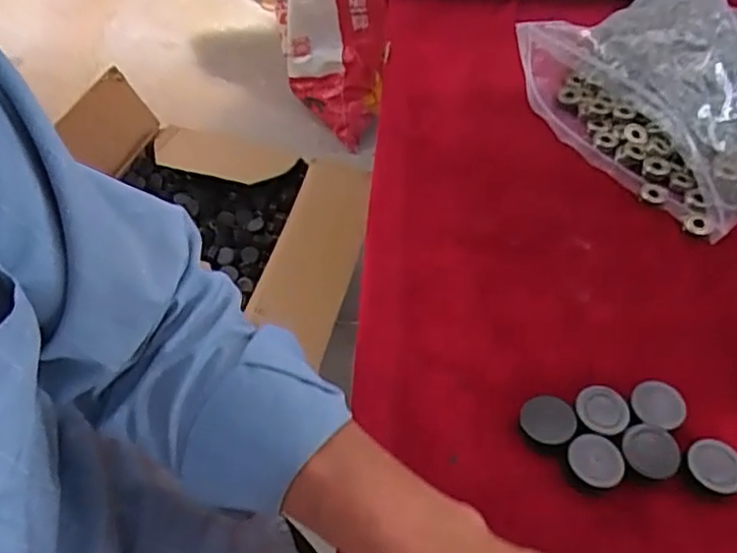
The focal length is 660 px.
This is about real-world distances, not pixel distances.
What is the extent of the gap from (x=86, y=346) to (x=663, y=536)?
0.326 m

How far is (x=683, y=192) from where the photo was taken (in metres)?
0.552

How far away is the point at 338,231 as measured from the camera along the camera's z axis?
1322 millimetres

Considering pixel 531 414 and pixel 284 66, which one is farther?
pixel 284 66

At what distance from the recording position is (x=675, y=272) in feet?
1.638

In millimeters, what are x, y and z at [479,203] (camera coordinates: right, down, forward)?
(87, -57, 526)

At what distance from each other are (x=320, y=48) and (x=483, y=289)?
1357 millimetres

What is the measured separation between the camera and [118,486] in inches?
18.03

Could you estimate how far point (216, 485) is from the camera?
1.165 feet

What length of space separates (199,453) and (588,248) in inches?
12.92

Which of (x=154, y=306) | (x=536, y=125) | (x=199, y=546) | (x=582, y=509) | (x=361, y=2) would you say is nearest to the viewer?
(x=154, y=306)

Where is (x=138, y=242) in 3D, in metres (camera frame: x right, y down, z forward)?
(-0.120, -0.018, 0.342)

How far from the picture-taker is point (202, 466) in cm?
35.0

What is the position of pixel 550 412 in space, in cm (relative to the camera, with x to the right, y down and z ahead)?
(11.1, 8.3, 40.8)

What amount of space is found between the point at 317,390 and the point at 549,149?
34.8cm

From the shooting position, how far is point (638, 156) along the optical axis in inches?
22.42

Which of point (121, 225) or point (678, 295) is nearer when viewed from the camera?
point (121, 225)

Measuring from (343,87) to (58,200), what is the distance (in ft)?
5.059

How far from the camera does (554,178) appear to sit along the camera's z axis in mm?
561

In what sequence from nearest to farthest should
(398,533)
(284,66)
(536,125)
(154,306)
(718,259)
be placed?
(398,533), (154,306), (718,259), (536,125), (284,66)

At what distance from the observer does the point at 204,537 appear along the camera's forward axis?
1.512 feet

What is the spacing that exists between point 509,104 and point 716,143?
0.175 meters

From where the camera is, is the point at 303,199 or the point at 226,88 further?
the point at 226,88
